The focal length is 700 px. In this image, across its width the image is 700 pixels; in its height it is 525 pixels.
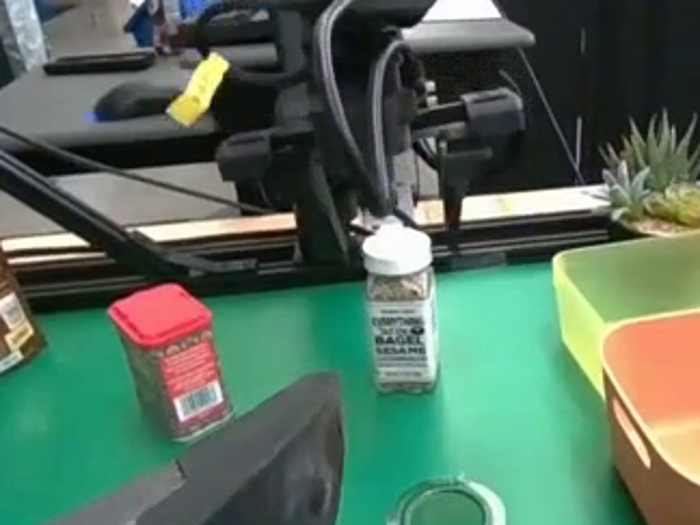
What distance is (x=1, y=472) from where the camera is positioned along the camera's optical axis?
0.482m

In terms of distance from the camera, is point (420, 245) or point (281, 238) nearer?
point (420, 245)

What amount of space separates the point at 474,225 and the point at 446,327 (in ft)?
0.581

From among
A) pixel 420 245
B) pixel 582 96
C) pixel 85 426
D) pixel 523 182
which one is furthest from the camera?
pixel 582 96

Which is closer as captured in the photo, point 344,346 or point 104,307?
point 344,346

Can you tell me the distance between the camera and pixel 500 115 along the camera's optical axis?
1.308ft

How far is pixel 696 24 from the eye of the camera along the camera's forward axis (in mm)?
2045

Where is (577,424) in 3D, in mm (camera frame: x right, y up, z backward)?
(151, -107, -442)

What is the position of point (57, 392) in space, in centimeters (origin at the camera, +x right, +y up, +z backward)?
(-21.1, -9.6, -55.7)

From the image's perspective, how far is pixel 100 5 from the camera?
5342 millimetres

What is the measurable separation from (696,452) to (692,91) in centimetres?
207.8

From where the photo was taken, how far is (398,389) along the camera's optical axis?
0.499 m

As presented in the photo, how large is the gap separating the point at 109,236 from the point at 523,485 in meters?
0.414

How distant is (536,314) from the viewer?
0.571 meters

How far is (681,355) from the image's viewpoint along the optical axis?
402mm

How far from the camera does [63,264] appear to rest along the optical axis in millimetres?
713

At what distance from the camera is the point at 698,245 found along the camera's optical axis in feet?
1.693

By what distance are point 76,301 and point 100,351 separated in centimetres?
9.1

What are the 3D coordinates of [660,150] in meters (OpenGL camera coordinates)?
(0.273, 0.100, -0.582)

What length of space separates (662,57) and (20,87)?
70.43 inches

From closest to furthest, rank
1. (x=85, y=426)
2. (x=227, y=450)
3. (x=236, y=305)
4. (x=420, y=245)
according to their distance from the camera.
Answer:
1. (x=227, y=450)
2. (x=420, y=245)
3. (x=85, y=426)
4. (x=236, y=305)

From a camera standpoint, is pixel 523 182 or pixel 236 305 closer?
pixel 236 305

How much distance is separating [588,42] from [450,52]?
1326mm
